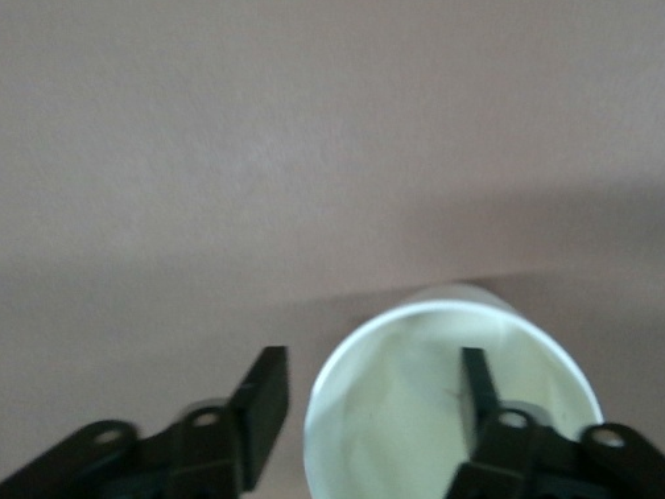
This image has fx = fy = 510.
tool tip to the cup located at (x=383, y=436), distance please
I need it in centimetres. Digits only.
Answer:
2.0
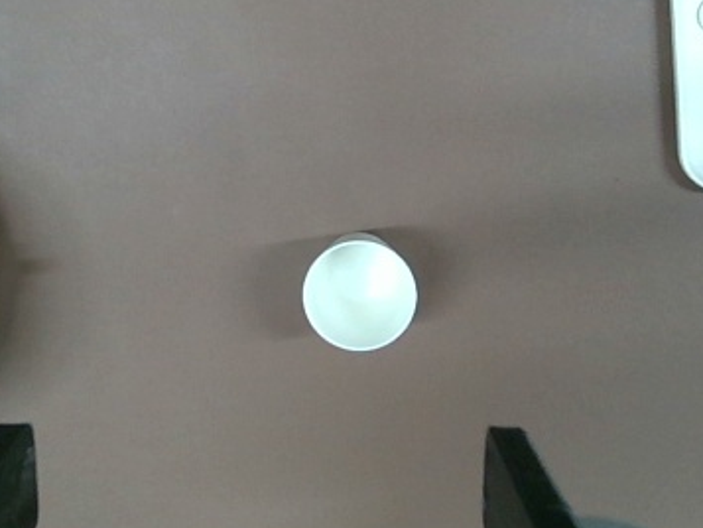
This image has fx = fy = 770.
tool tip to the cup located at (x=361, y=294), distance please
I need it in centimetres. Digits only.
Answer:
39.3
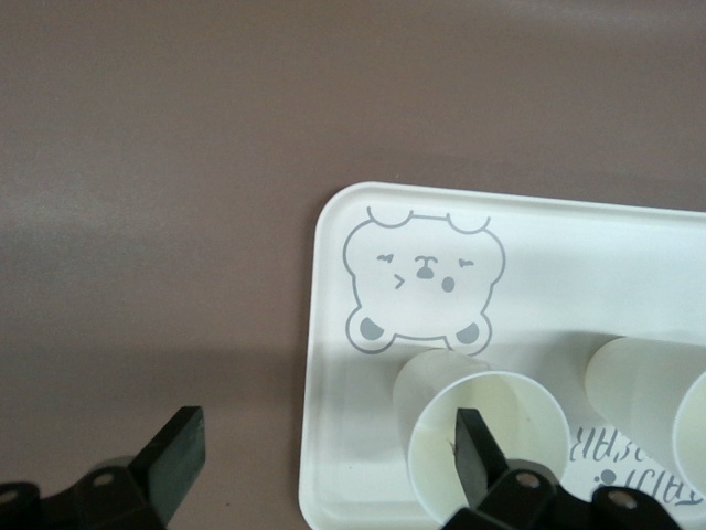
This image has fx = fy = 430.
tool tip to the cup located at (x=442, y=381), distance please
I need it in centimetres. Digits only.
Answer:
6.5
